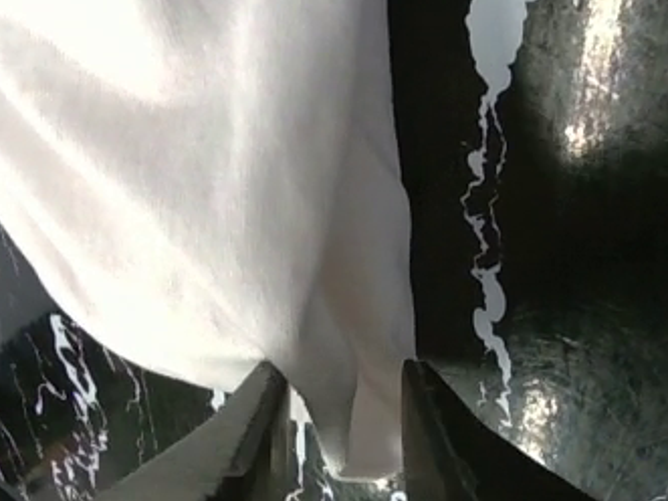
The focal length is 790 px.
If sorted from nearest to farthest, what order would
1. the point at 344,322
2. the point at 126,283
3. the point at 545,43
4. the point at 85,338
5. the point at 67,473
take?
the point at 545,43 → the point at 344,322 → the point at 126,283 → the point at 85,338 → the point at 67,473

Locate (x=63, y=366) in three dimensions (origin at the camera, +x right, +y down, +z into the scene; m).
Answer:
(-0.114, 0.049, 0.334)

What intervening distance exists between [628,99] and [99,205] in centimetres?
12.7

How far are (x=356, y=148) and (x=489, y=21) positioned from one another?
32 millimetres

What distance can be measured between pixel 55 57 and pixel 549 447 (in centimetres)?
14.7

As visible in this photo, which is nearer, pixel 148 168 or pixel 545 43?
pixel 545 43

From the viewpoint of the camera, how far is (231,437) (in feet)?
0.332

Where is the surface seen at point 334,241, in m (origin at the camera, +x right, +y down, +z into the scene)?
(0.000, -0.002, 0.150)

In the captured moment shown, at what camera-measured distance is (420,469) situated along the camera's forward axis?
0.108 meters

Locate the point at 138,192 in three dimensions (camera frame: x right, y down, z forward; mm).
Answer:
(-44, -13, 179)

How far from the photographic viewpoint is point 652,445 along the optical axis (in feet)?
0.459

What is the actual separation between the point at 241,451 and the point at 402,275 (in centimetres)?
6.7

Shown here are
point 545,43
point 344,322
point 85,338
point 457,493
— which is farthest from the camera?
point 85,338

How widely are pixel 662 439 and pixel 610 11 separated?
2.95 inches

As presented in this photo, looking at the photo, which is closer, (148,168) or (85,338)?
(148,168)

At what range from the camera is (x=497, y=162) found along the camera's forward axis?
138 mm

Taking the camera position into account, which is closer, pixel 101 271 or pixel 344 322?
pixel 344 322

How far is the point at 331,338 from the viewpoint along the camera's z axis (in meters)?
0.154

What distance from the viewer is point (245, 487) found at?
3.39 inches

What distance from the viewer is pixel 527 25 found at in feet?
0.403

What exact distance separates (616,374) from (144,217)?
106 mm

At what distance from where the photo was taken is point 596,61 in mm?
118

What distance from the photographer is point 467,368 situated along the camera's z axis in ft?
0.541
